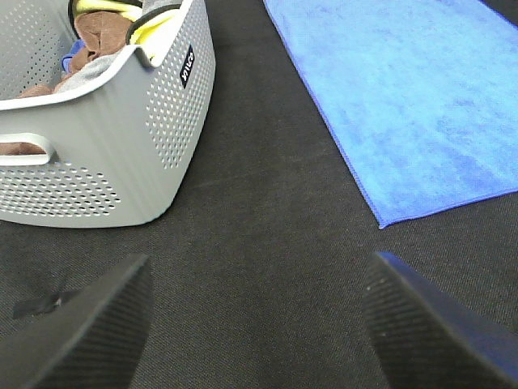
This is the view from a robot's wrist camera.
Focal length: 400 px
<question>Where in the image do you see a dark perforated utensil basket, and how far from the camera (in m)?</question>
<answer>This photo doesn't show any dark perforated utensil basket.</answer>
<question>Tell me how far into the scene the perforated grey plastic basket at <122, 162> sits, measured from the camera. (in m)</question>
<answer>Approximately 0.367 m.</answer>
